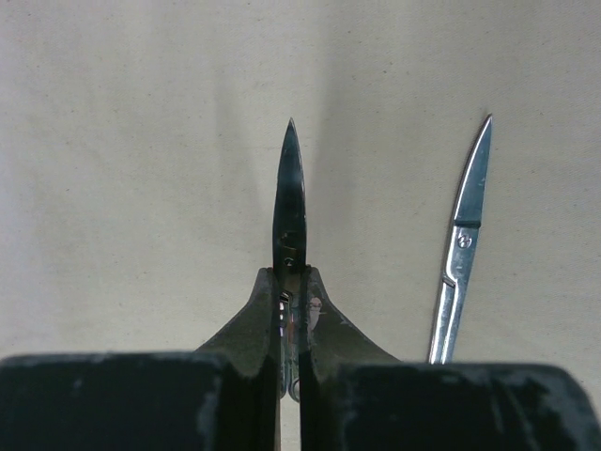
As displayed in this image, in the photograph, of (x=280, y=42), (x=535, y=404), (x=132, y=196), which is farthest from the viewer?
(x=132, y=196)

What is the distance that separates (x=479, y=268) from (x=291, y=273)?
0.262 feet

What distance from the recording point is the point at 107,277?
180mm

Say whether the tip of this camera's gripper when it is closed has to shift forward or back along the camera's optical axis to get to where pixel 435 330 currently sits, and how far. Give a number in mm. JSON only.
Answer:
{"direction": "forward", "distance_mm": 21}

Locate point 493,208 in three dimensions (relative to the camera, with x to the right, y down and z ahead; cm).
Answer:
(7.4, -0.7, 15.5)

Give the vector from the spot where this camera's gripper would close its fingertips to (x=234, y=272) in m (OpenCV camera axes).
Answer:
(-0.025, 0.001, 0.024)

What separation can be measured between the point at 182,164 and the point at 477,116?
4.49 inches

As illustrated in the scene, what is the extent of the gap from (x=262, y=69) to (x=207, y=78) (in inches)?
0.85

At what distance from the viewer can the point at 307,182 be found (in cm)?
16.0

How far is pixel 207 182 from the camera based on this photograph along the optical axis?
6.46 inches

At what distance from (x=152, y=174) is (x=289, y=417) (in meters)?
0.113

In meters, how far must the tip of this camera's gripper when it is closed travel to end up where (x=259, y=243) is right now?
0.026

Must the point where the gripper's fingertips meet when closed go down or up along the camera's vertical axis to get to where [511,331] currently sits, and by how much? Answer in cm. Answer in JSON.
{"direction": "down", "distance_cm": 2.5}

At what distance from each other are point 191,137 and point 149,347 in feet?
0.323

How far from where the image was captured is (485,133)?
149 millimetres

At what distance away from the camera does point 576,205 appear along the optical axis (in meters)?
0.152

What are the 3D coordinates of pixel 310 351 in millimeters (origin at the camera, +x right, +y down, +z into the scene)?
(2, 24, 76)

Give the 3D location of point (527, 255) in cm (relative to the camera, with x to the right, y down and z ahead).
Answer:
(8.9, 1.2, 15.9)

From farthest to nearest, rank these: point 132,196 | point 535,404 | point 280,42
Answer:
point 132,196 > point 280,42 > point 535,404

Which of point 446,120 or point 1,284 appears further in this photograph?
point 1,284

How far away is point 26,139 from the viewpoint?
0.167 meters

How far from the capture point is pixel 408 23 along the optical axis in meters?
0.142

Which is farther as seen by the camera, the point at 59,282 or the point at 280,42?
the point at 59,282

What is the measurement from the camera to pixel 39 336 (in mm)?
191

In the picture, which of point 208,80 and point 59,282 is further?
point 59,282

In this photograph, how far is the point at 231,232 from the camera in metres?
0.168

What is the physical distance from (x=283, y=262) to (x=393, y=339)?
68 mm
